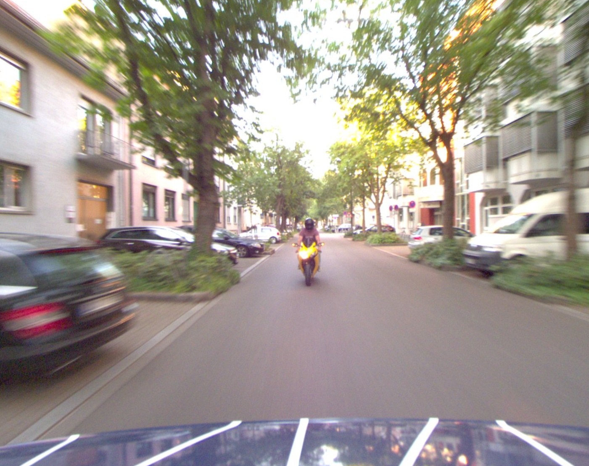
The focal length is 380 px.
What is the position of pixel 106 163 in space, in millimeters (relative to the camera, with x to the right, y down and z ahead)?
(-7317, -2727, 15129)

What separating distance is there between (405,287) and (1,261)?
827 cm

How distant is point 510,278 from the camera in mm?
8821

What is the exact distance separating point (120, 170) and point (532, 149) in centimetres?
1822

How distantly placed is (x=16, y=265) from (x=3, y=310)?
1.55 ft

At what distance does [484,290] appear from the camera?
9.36 meters

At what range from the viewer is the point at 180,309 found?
7674mm

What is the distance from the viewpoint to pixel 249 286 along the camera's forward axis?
34.9 feet

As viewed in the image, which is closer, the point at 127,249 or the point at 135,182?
the point at 127,249

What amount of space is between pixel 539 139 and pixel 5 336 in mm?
18932

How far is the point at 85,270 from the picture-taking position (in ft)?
14.2

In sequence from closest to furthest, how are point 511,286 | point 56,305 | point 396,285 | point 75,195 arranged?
point 56,305
point 511,286
point 396,285
point 75,195

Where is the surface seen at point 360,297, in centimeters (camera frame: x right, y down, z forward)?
(144, 141, 833)

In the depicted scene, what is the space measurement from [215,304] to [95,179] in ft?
35.0

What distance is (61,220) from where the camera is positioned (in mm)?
13797

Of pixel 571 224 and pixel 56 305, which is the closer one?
pixel 56 305

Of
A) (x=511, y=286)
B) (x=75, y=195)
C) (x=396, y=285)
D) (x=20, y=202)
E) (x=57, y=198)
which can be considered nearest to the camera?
(x=511, y=286)

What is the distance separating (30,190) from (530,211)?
15.0m

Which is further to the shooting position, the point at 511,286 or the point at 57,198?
the point at 57,198

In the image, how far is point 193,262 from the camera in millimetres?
9631

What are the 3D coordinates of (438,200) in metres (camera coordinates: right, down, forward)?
(11.94, -2.69, 31.35)

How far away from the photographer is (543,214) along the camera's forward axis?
992 cm

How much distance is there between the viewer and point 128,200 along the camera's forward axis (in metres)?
18.6
